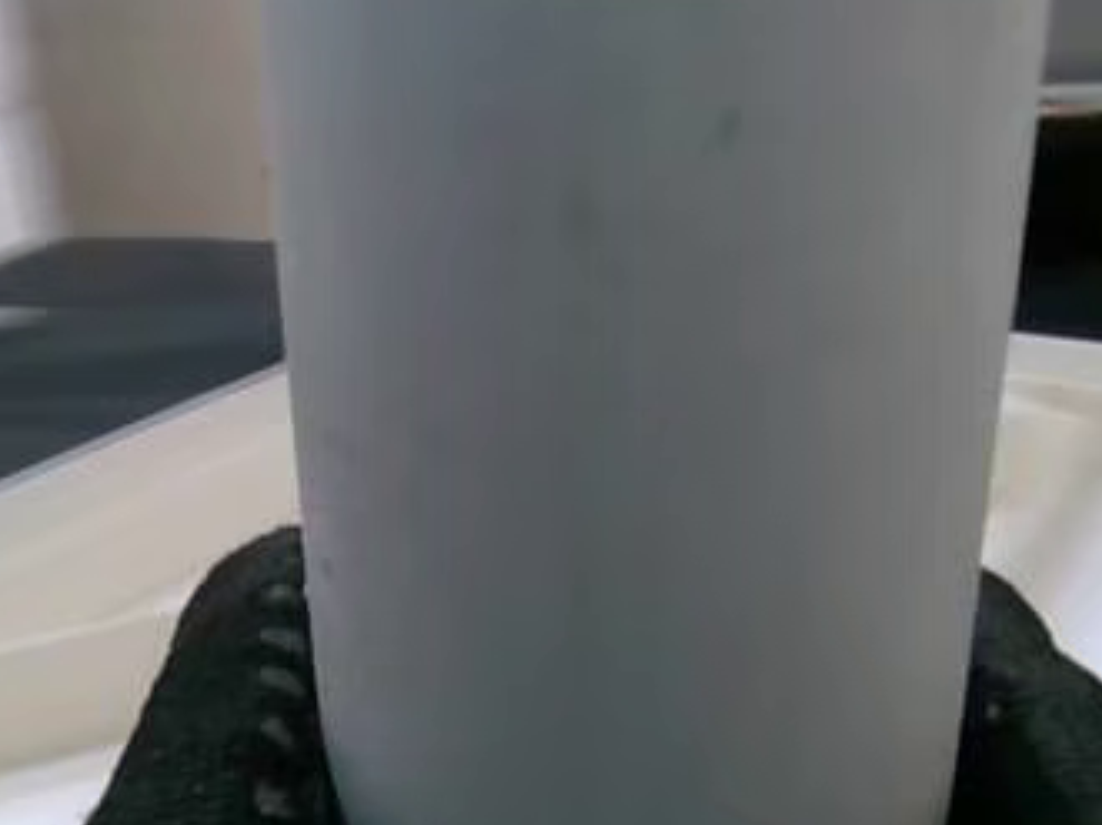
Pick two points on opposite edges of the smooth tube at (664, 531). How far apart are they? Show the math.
True span ≈ 3.2 cm
Edge pixels: (308, 531), (980, 531)
Apparent span = 980 − 308 = 672 px
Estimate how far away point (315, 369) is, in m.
0.064
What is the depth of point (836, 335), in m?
0.056
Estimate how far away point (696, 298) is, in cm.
5.5
